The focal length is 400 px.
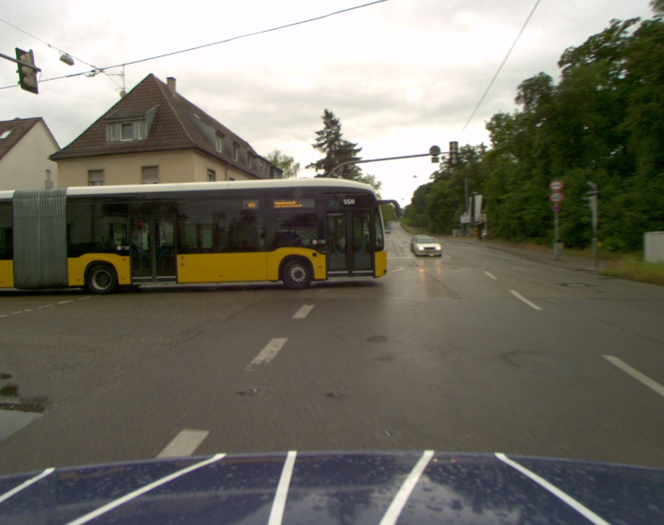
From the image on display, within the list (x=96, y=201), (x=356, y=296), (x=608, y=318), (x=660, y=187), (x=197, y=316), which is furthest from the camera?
(x=660, y=187)

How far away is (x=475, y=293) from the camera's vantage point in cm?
1049

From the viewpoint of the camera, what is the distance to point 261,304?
1178 cm

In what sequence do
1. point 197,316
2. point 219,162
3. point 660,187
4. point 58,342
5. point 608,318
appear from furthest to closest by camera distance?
1. point 219,162
2. point 660,187
3. point 197,316
4. point 608,318
5. point 58,342

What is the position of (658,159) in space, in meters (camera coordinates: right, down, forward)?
(18.96, -6.08, 25.69)

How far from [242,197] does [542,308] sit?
8048 mm

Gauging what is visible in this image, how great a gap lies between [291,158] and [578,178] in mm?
37975

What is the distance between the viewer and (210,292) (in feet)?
42.8

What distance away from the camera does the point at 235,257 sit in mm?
11768

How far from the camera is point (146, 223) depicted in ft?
45.2

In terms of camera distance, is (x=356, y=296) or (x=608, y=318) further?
(x=356, y=296)

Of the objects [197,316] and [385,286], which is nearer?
[197,316]

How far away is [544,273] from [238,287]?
11.2 m

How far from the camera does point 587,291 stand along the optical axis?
11.1 meters

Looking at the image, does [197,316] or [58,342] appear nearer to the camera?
[58,342]

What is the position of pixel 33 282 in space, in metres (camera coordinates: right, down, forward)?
(-9.15, 0.61, 11.47)

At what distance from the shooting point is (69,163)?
2516 centimetres

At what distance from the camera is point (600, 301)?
927 cm

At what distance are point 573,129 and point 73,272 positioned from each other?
127ft

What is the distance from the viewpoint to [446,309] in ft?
27.9

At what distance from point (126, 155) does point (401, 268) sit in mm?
18616

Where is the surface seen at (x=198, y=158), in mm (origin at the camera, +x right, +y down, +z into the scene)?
(-8583, -6533, 24512)

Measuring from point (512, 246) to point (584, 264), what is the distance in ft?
61.2
